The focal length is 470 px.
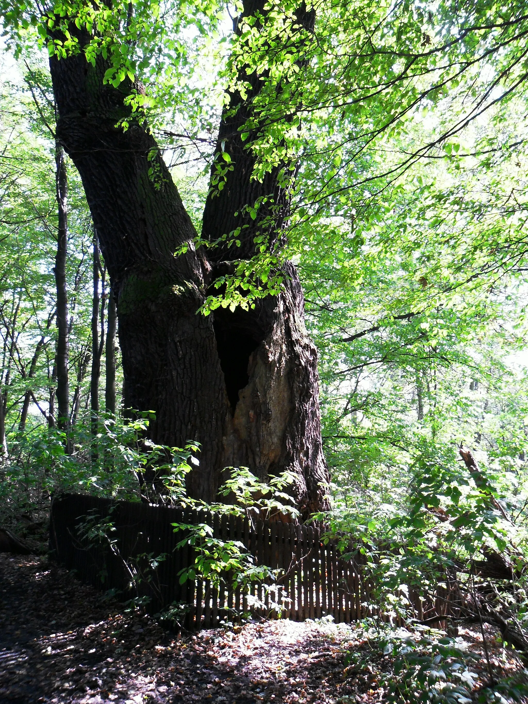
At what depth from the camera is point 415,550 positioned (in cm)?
353

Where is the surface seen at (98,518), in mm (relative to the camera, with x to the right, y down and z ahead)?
(-2102, 2116, 5965)

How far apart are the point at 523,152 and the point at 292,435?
4.98 metres

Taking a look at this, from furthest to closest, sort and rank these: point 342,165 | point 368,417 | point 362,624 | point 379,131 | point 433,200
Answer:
point 368,417, point 433,200, point 342,165, point 379,131, point 362,624

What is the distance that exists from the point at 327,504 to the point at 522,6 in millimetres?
5558

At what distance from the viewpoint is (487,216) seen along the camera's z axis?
7.32m

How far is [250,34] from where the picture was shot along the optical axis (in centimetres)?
499

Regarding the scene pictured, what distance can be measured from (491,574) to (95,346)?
518 inches

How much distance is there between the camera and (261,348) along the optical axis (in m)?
6.43

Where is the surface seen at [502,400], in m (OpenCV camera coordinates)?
(7.33, 1.48, 14.46)

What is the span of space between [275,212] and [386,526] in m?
4.03

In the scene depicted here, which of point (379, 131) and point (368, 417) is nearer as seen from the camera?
point (379, 131)

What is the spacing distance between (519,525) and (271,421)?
305 centimetres

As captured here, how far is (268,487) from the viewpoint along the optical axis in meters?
4.92

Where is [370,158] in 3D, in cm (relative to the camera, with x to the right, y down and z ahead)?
(266, -483, 1175)

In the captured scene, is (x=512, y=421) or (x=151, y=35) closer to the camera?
(x=151, y=35)

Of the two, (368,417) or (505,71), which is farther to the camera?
(368,417)

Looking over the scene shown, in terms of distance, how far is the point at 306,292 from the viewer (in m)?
12.5

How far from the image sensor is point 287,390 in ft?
21.3

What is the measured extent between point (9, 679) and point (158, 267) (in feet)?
14.7

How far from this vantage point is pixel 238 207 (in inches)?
276

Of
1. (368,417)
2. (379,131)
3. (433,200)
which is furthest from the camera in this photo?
(368,417)

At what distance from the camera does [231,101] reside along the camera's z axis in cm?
737
